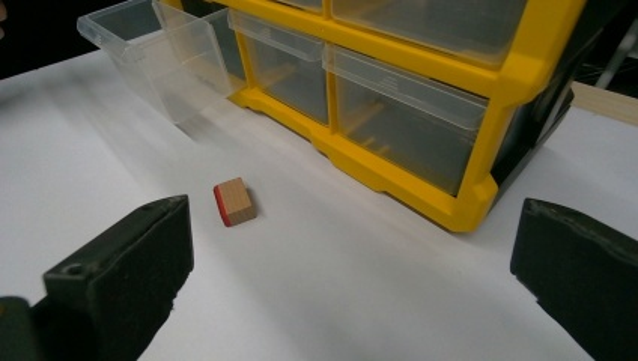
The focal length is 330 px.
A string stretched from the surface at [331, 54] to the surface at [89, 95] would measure 360 millimeters.
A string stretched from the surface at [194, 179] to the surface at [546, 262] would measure 276 millimeters.
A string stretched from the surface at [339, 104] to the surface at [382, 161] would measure 57 millimeters.
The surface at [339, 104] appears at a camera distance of 262 millimeters.
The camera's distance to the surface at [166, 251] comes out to 74 millimeters.
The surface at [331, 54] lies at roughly 222 millimeters from the camera.
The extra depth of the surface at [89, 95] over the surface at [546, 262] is 341 millimeters.
